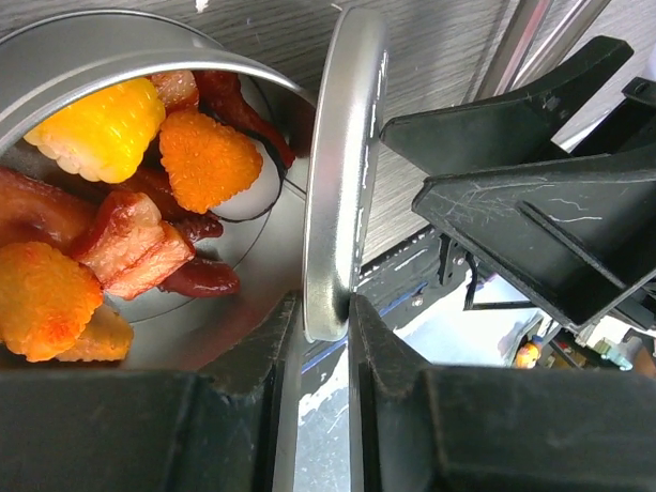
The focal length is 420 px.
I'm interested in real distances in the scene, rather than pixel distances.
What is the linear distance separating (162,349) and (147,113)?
0.115m

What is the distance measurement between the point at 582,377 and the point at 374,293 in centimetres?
31.4

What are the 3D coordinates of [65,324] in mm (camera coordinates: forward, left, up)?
(112, 71, -21)

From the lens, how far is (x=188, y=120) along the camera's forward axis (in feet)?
0.422

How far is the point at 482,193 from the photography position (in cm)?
14.0

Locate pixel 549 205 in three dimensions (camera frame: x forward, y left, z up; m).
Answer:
(0.143, -0.076, 0.014)

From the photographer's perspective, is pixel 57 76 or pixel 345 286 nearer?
pixel 57 76

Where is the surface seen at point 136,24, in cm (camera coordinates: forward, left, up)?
(13.4, 6.2, 7.1)

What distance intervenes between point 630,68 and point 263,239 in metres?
0.474

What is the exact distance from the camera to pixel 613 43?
0.194 m

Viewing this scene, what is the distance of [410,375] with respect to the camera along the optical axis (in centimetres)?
7.6

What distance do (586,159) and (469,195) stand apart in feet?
0.137

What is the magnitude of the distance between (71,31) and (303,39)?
0.098 meters

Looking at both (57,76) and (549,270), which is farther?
(549,270)

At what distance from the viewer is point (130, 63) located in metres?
0.093

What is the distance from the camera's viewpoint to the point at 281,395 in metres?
0.076

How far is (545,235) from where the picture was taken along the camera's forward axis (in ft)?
0.490

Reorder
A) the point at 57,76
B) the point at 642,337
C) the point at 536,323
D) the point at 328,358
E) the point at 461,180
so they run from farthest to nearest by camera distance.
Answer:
1. the point at 642,337
2. the point at 536,323
3. the point at 328,358
4. the point at 461,180
5. the point at 57,76

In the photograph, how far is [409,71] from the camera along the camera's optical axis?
0.794ft

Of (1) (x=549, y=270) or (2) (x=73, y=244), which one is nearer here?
(2) (x=73, y=244)

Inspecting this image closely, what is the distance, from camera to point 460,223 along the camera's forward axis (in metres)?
0.147

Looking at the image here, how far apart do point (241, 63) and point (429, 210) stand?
0.248ft

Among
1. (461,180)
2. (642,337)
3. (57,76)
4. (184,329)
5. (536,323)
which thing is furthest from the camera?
(642,337)
